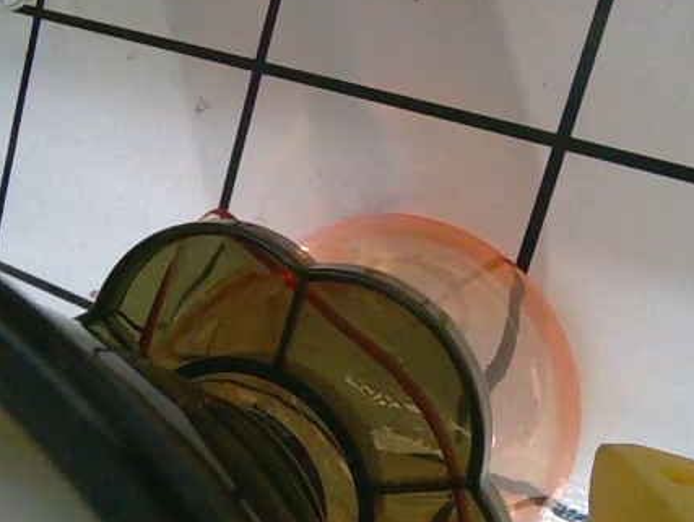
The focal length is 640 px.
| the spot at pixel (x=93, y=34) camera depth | 23.4 centimeters |
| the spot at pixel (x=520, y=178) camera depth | 18.1 centimeters |
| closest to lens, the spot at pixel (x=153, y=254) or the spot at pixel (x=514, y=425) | the spot at pixel (x=153, y=254) |
